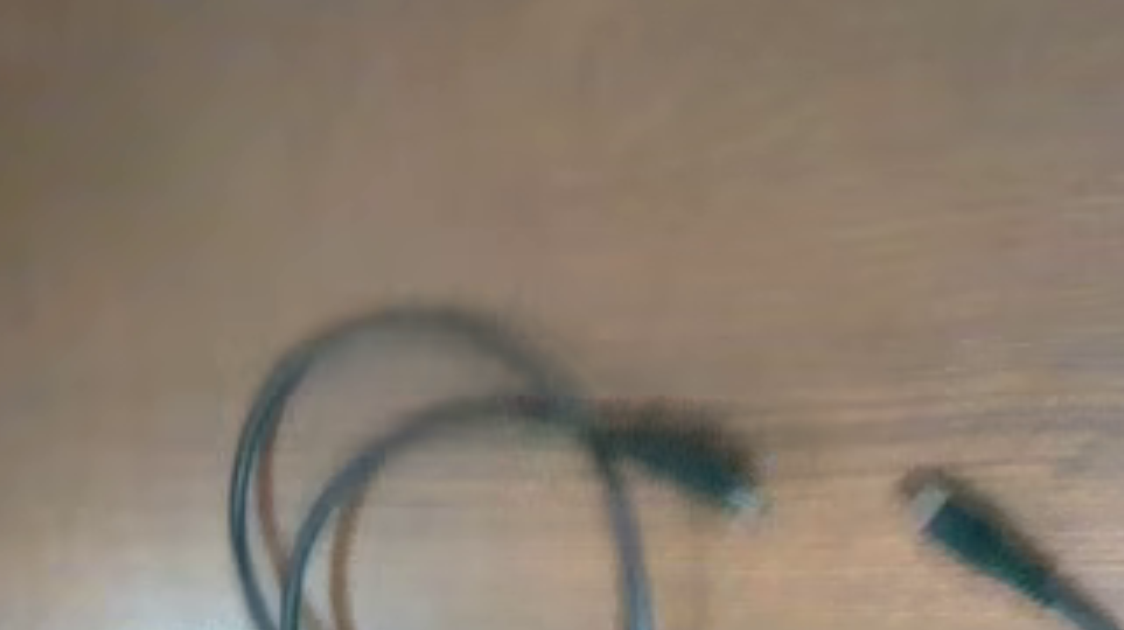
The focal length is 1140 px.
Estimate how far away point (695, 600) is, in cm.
34.8
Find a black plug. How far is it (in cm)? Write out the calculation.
Pixel: (964, 523)
Opposite edges: (905, 480), (1062, 598)
Apparent size = √((1062 - 905)² + (598 - 480)²) = 196 px
Real size ≈ 5.2 cm
Distance from the camera = focal length × real size / apparent size = 1140 × 5.2 / 196 = 30.2 cm
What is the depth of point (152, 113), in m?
0.395
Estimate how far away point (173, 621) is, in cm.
43.2
